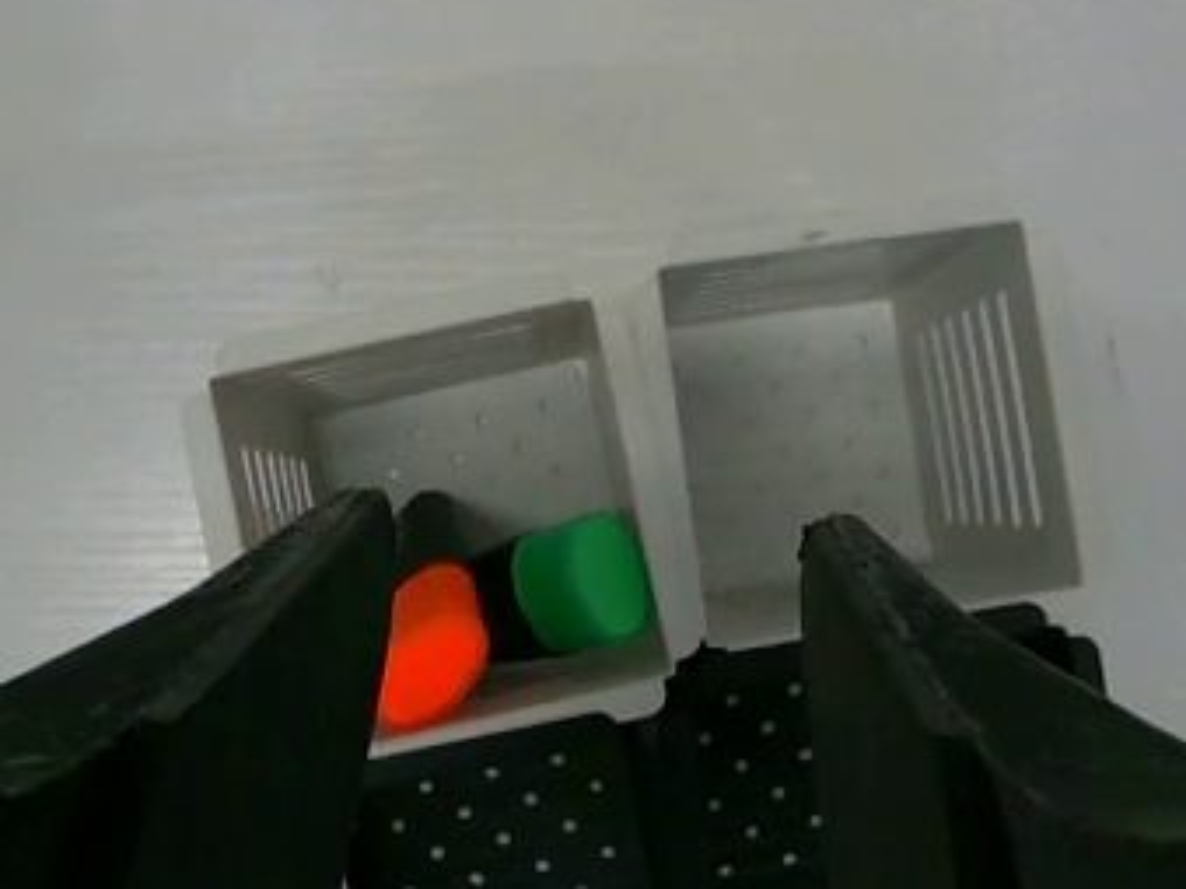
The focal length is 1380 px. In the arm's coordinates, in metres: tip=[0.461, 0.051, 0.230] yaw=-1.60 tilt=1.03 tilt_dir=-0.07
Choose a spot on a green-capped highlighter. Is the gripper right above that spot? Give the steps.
Green-capped highlighter: pixel (579, 582)
Going straight down, the gripper lands at: (574, 554)
Error right in the picture ~ 0.001 m
Error up in the picture ~ -0.006 m
Picture right, in the arm's axes = (cos(yaw), sin(yaw)) = (cos(-1.60), sin(-1.60)) = (-0.029, -1.000)
Picture up, in the arm's axes = (-sin(yaw), cos(yaw)) = (1.000, -0.029)
Move = error right * picture right + error up * picture up = 0.001 * (-0.029, -1.000) + (-0.006) * (1.000, -0.029) = (-0.006, -0.001) m
Goal = tip + move = (0.461, 0.051) + (-0.006, -0.001) = (0.455, 0.050) m
Length of the move = sqrt((-0.006)**2 + (-0.001)**2) = 0.006 m
Lined up (within 0.02 m)? 0.006 < 0.02, so yes
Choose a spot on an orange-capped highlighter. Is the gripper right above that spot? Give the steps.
Orange-capped highlighter: pixel (428, 649)
Going straight down, the gripper lands at: (574, 554)
Error right in the picture ~ -0.027 m
Error up in the picture ~ -0.019 m
Picture right, in the arm's axes = (cos(yaw), sin(yaw)) = (cos(-1.60), sin(-1.60)) = (-0.029, -1.000)
Picture up, in the arm's axes = (-sin(yaw), cos(yaw)) = (1.000, -0.029)
Move = error right * picture right + error up * picture up = -0.027 * (-0.029, -1.000) + (-0.019) * (1.000, -0.029) = (-0.018, 0.028) m
Goal = tip + move = (0.461, 0.051) + (-0.018, 0.028) = (0.443, 0.079) m
Length of the move = sqrt((-0.018)**2 + 0.028**2) = 0.033 m
Lined up (within 0.02 m)? 0.033 >= 0.02, so no
